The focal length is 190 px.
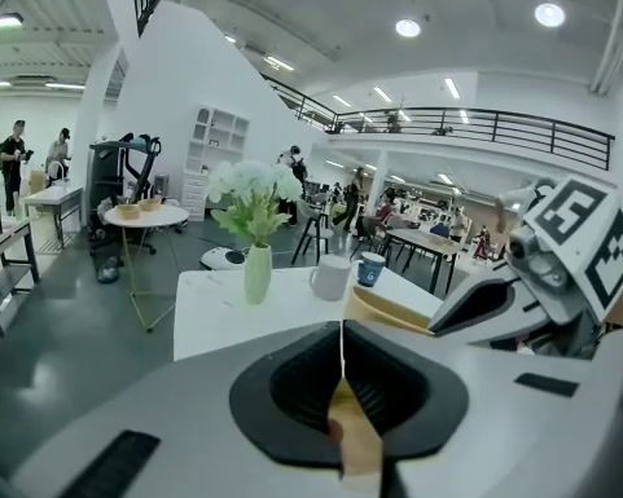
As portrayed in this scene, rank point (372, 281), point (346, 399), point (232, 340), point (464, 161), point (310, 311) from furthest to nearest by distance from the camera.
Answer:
point (464, 161) → point (372, 281) → point (310, 311) → point (232, 340) → point (346, 399)

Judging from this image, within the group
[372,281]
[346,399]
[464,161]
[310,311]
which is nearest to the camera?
[346,399]

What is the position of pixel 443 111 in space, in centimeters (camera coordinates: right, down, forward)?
(298.6, -315.6, 319.4)

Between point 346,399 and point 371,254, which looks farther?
point 371,254

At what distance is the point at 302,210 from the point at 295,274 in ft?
5.747

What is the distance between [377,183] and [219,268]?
14.049 ft

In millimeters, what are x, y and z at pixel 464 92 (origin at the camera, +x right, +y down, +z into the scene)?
(3430, -3582, 2777)

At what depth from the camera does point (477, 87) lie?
250.2 cm

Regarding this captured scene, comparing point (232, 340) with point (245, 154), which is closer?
point (232, 340)

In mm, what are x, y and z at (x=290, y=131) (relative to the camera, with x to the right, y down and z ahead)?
(-515, -2569, 3843)

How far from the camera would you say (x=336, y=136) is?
17.061 ft

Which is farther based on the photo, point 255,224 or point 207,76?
point 207,76

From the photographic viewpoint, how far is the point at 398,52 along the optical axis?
10.004ft

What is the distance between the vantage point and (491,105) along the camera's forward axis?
2399 millimetres

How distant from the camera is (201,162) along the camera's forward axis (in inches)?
114.80

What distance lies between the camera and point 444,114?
3192 mm

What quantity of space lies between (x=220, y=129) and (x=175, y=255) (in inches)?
90.30

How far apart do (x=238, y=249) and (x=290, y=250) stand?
0.713 meters

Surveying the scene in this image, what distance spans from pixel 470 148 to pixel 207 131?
5.006 meters

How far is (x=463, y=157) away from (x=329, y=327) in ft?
15.380

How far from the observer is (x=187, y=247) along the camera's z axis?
214.8cm

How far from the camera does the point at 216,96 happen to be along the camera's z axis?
256.6 centimetres

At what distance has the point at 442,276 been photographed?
271.3 cm
